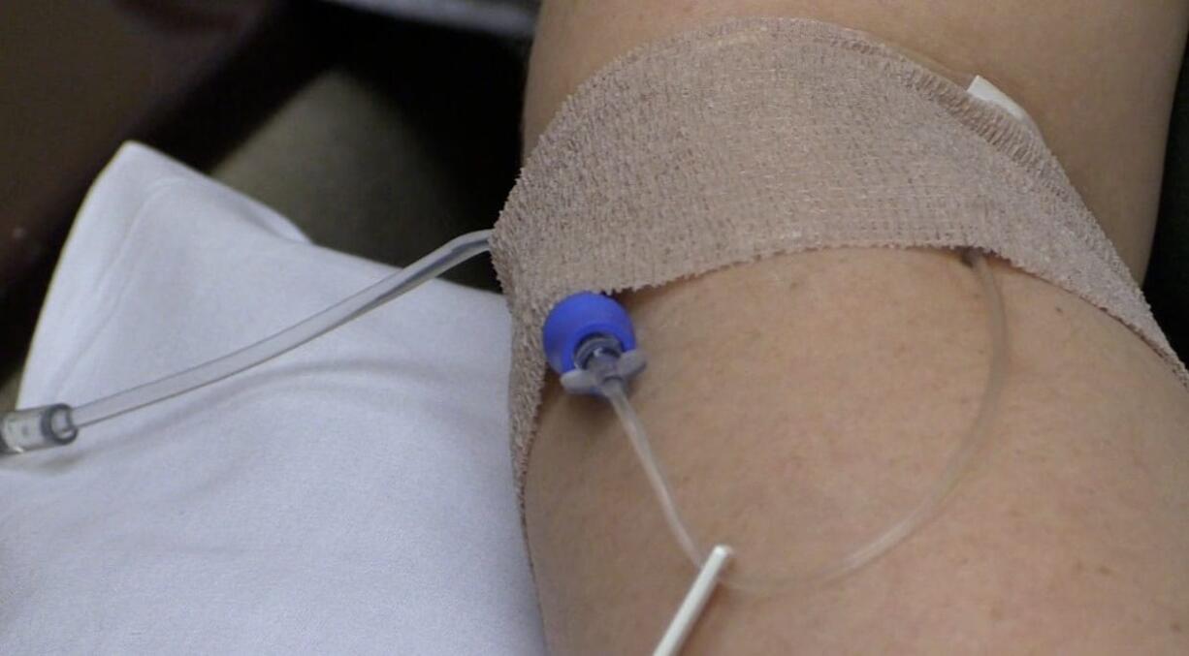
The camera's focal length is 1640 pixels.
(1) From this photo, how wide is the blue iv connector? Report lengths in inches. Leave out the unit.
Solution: 0.6
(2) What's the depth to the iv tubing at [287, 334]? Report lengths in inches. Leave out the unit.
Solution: 13.2
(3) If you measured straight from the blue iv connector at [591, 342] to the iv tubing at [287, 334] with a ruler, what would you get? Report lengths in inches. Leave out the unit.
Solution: 4.6
